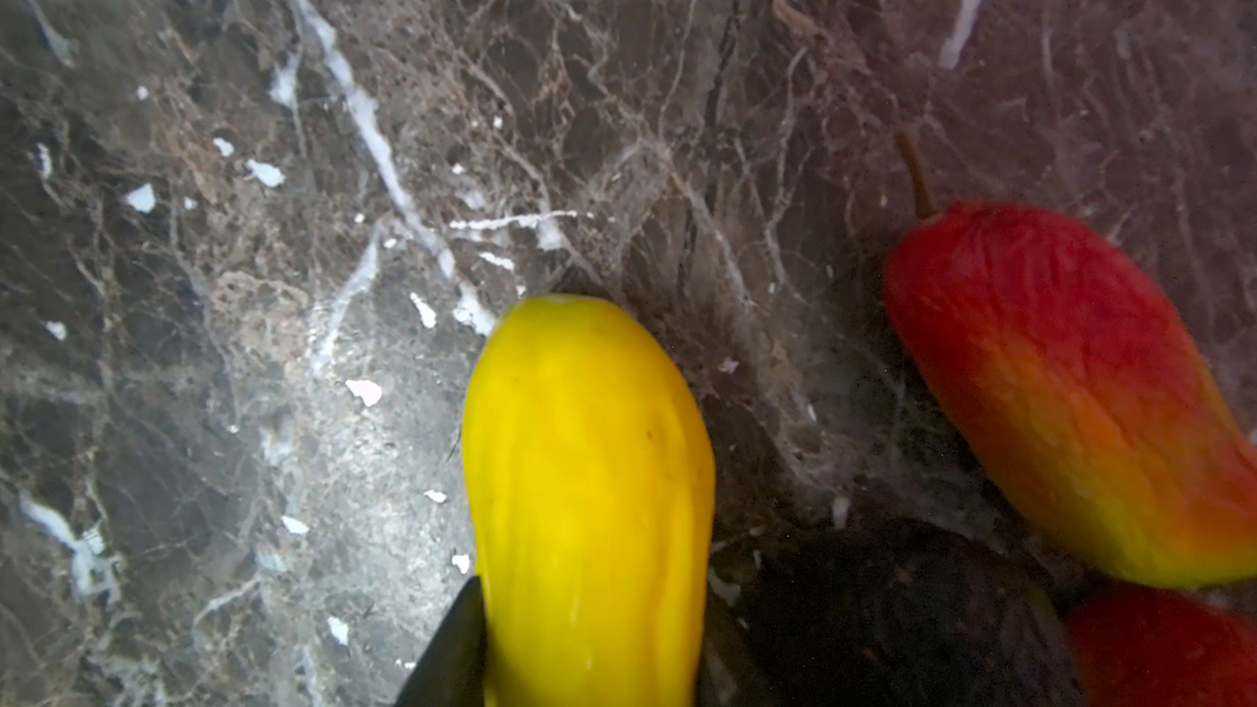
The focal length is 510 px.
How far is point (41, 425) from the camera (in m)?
0.124
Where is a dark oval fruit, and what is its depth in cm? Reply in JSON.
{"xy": [902, 627], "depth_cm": 8.6}
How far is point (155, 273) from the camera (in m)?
0.123
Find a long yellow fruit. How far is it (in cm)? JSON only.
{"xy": [588, 474], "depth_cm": 7.3}
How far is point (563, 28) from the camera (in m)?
0.121
